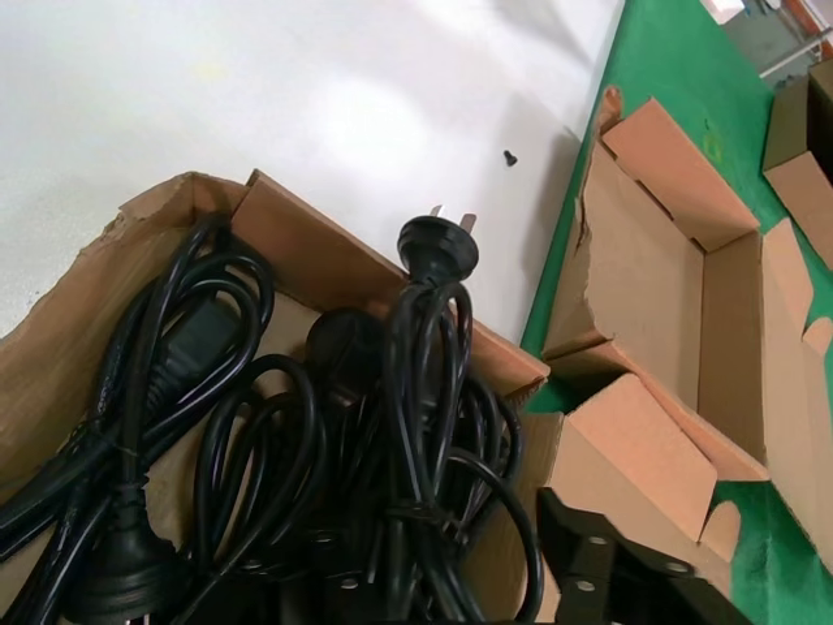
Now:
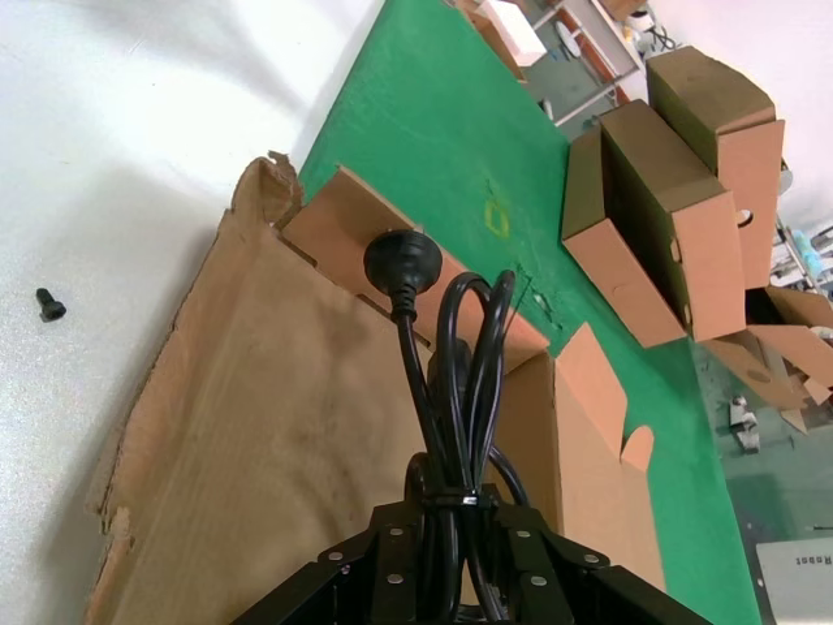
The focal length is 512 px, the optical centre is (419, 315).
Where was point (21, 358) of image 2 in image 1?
[503, 180]
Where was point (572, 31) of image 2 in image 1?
out of view
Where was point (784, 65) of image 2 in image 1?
out of view
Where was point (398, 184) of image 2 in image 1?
hidden
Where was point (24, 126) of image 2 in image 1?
[485, 74]
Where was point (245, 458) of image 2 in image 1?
[591, 247]
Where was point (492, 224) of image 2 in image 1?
[709, 152]
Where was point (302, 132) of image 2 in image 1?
[592, 80]
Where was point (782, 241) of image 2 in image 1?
out of view
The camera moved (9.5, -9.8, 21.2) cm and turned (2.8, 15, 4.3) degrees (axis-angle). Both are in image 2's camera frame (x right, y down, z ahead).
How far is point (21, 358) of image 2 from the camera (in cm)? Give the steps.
Same point in image 1: (503, 180)
Lens distortion: small
Corrected for the turn = (503, 180) rotated by (-2.8, -15, -4.3) degrees = (359, 206)
Parallax in x = 359 - 21 = 338 px
Pixels from centre = 359 - 419 = -60 px
Depth = (focal length · move right - pixels from centre · move ahead) / parallax = (512 · 9.5 - (-60) · 21.2) / 338 = (4864 - (-1272)) / 338 = 6136 / 338 = 18.2 cm
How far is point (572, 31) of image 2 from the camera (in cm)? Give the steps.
Same point in image 1: out of view, so can't triangulate
Depth by eye ≈ 463.0 cm
